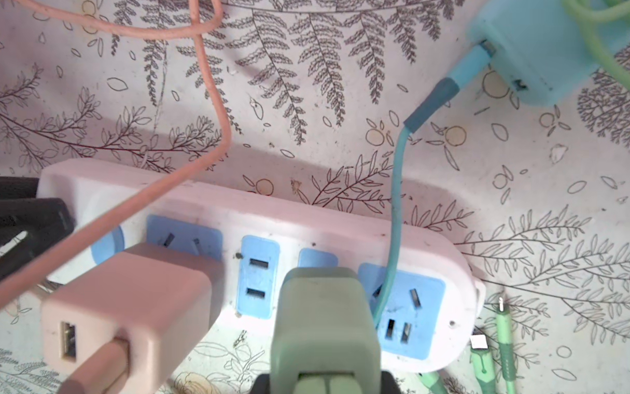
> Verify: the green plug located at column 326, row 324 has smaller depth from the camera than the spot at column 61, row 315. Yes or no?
Yes.
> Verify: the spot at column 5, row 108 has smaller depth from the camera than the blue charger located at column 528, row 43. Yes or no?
No.
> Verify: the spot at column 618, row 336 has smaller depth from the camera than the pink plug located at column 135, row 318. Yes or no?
No.
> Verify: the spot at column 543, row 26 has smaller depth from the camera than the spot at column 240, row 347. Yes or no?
Yes.
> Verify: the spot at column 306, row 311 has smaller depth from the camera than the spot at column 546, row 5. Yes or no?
Yes.
